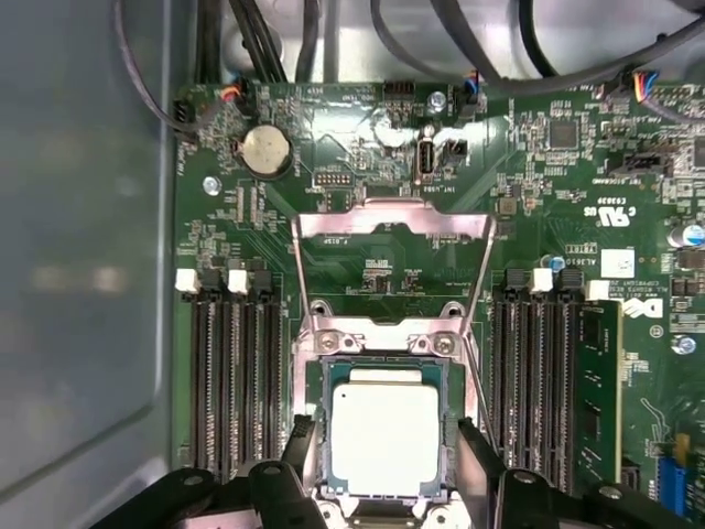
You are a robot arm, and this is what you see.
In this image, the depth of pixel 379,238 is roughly 18.5 centimeters.
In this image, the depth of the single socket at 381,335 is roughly 17.8 centimeters.
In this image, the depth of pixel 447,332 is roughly 17.9 centimeters.
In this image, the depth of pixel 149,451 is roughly 17.4 centimeters.
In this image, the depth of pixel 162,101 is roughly 17.9 centimeters.
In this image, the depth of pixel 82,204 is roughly 13.3 centimeters.
